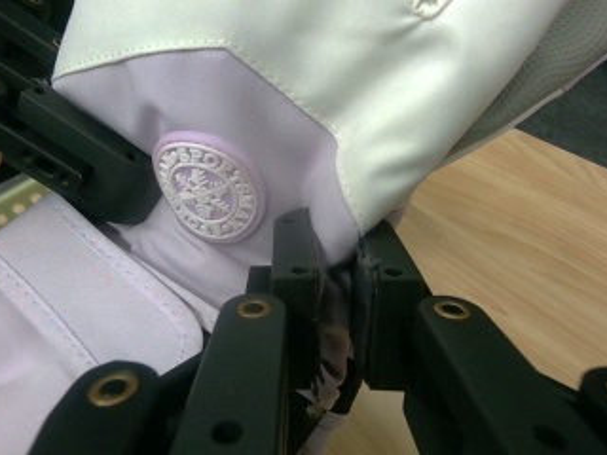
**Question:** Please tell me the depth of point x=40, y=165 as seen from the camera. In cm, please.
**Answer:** 10.2 cm.

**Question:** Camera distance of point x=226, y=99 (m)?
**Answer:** 0.083 m.

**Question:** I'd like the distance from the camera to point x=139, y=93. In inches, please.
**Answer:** 3.4 in.

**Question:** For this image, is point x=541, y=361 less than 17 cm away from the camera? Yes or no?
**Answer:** No.

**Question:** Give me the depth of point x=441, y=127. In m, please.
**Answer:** 0.077 m.

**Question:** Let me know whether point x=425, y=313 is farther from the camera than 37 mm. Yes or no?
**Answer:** Yes.

